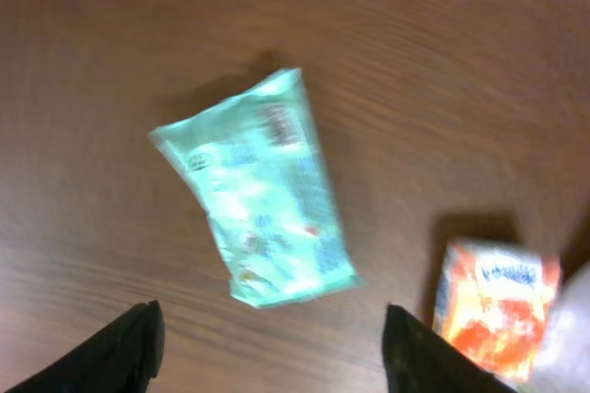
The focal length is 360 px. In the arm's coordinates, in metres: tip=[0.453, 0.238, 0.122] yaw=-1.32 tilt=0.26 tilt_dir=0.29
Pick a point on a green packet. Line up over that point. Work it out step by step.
Green packet: pixel (242, 152)
Where the gripper would land: (264, 230)
Offset right in the picture ~ -0.012 m
Offset up in the picture ~ 0.042 m
Picture right, in the arm's axes = (cos(yaw), sin(yaw)) = (cos(-1.32), sin(-1.32)) = (0.248, -0.969)
Picture up, in the arm's axes = (-sin(yaw), cos(yaw)) = (0.969, 0.248)
Move = offset right * picture right + offset up * picture up = -0.012 * (0.248, -0.969) + 0.042 * (0.969, 0.248) = (0.038, 0.022) m
New position = tip + move = (0.453, 0.238) + (0.038, 0.022) = (0.491, 0.260) m
Distance to move = sqrt(0.038**2 + 0.022**2) = 0.044 m
Lined up before moving (within 0.02 m)? 0.044 >= 0.02, so no
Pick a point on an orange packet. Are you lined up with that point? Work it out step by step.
Orange packet: pixel (499, 280)
Where the gripper would land: (264, 230)
Offset right in the picture ~ 0.133 m
Offset up in the picture ~ -0.029 m
Picture right, in the arm's axes = (cos(yaw), sin(yaw)) = (cos(-1.32), sin(-1.32)) = (0.248, -0.969)
Picture up, in the arm's axes = (-sin(yaw), cos(yaw)) = (0.969, 0.248)
Move = offset right * picture right + offset up * picture up = 0.133 * (0.248, -0.969) + (-0.029) * (0.969, 0.248) = (0.005, -0.136) m
New position = tip + move = (0.453, 0.238) + (0.005, -0.136) = (0.458, 0.102) m
Distance to move = sqrt(0.005**2 + (-0.136)**2) = 0.136 m
Lined up (within 0.02 m)? 0.136 >= 0.02, so no
